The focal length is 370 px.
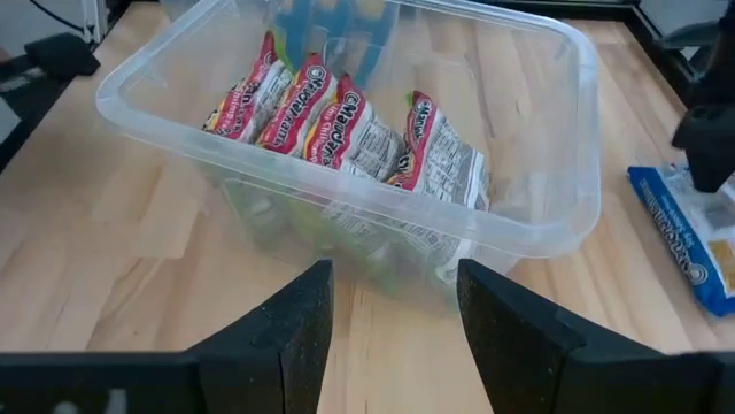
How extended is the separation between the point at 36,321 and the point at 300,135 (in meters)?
0.236

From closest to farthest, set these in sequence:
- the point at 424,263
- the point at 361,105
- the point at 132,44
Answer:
the point at 424,263 < the point at 361,105 < the point at 132,44

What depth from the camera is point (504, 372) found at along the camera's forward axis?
78 millimetres

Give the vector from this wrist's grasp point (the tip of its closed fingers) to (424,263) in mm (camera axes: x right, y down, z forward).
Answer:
(26, 16, 122)

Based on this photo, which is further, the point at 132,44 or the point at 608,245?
the point at 132,44

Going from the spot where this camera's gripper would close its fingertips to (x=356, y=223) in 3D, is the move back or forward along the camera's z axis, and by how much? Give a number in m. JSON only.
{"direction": "forward", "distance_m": 0.106}

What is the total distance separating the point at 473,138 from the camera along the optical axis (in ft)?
1.296

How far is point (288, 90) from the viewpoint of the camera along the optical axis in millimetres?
285

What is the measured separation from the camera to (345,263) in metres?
0.274

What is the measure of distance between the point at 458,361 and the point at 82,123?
0.434m

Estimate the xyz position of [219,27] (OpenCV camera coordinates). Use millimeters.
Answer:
(-108, -135, 274)

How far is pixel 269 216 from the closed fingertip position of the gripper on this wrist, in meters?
0.152

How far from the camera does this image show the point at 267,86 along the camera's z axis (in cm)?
28.1

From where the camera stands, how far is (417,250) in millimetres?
218

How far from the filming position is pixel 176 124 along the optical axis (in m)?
0.188

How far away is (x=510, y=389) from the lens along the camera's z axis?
77 mm

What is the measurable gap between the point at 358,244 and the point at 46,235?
273 mm

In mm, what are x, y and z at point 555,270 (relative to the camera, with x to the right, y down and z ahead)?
(158, 51, 307)

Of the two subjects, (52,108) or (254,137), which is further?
(52,108)

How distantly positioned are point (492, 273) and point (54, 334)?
31.4 centimetres

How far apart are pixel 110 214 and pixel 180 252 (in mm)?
80

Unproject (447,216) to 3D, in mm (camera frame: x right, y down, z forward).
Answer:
(35, 3, 158)

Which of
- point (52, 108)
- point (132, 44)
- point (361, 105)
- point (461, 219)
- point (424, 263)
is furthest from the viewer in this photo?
point (132, 44)

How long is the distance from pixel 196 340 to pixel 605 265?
0.331 metres

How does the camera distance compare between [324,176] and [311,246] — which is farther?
[311,246]

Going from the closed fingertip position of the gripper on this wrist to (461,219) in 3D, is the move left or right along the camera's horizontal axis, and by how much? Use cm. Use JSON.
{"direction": "right", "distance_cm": 3.0}

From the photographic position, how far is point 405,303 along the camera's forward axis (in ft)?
0.937
